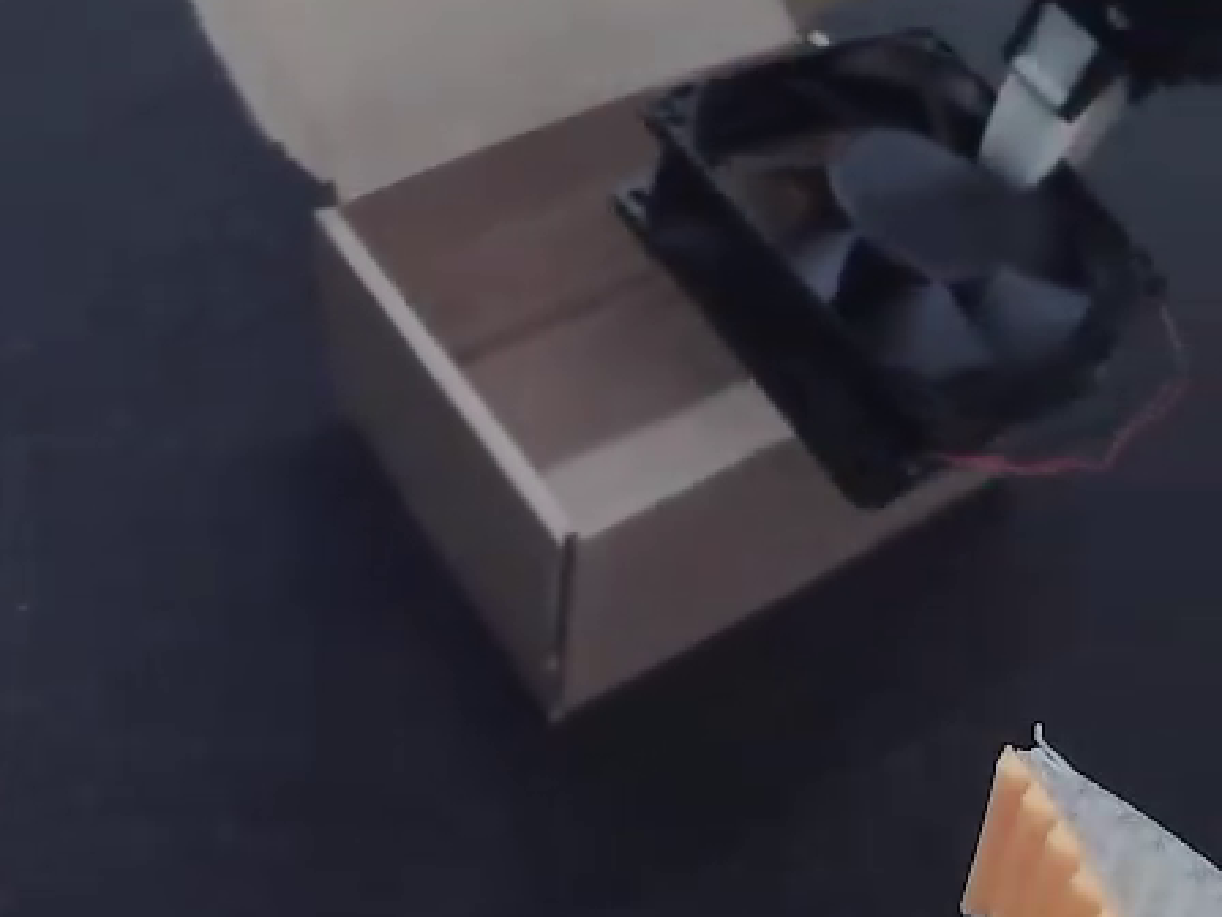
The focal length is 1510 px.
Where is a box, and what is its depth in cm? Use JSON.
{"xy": [576, 347], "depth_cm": 48.1}
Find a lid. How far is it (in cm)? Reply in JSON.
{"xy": [407, 12], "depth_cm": 40.4}
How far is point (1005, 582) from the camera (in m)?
0.43
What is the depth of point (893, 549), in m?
0.44
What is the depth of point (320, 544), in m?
0.45
